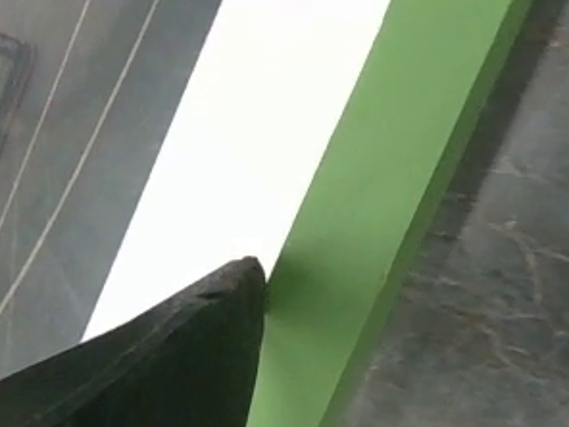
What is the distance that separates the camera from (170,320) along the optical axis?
0.117 m

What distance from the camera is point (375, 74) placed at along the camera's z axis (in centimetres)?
15.5

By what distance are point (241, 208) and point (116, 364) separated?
0.076 m

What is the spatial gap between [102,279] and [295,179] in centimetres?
5.0

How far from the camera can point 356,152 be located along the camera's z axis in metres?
0.157

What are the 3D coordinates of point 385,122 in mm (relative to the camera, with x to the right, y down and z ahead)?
(19, -17, 154)

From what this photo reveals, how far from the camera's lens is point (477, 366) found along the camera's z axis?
0.536ft

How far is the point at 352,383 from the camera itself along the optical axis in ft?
0.541

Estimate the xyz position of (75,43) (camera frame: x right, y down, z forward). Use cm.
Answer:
(-4.3, -3.7, 19.0)

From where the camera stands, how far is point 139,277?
0.184 metres

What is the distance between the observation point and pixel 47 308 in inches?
7.81

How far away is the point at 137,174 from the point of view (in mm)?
187

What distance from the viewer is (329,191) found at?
0.522 ft

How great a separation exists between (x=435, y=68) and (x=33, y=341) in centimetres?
11.0

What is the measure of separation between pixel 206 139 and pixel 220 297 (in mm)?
57

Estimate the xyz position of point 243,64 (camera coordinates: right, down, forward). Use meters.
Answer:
(-0.007, -0.030, 0.172)

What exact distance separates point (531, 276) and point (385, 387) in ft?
0.125

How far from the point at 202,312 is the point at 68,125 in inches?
3.40
